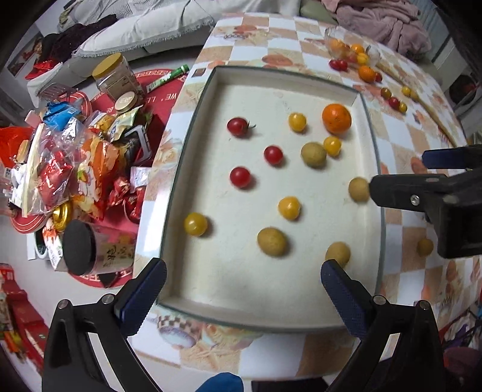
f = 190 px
Operator: In the camera image, is it false that the tangerine @ (x=335, y=116) isn't on the yellow cherry tomato @ (x=195, y=222)'s right? Format: JSON
Robot: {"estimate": "yes"}
Operator: Reading the objects left to right like words in a sentence, does the tangerine @ (x=335, y=116) come before or after the yellow cherry tomato @ (x=195, y=222)? Format: JSON
Robot: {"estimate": "after"}
